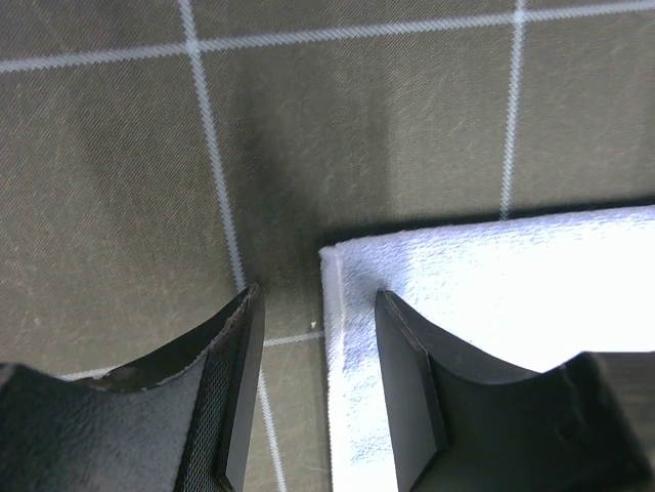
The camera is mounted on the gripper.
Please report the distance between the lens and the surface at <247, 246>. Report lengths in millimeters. About 145 mm from the camera.
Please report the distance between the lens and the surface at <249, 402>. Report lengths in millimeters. About 117 mm from the camera.
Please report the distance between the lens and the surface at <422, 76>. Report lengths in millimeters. About 132 mm from the camera.
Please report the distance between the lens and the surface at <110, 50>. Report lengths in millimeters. About 115 mm from the camera.
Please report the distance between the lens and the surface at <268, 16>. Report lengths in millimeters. About 118 mm from the camera.
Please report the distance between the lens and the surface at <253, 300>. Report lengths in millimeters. About 129 mm from the camera.
